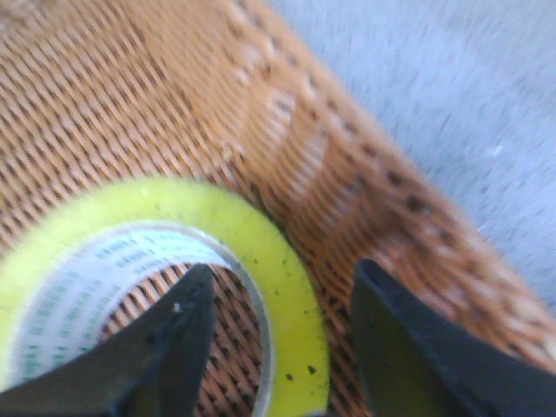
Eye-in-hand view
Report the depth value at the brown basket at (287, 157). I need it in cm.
~16.7 cm
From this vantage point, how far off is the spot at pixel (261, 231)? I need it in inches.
~5.1 in
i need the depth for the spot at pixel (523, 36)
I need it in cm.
~21.3 cm
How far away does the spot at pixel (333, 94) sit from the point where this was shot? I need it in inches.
~5.4 in
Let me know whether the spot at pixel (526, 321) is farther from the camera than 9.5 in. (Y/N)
N
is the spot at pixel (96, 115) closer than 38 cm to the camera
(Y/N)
Y
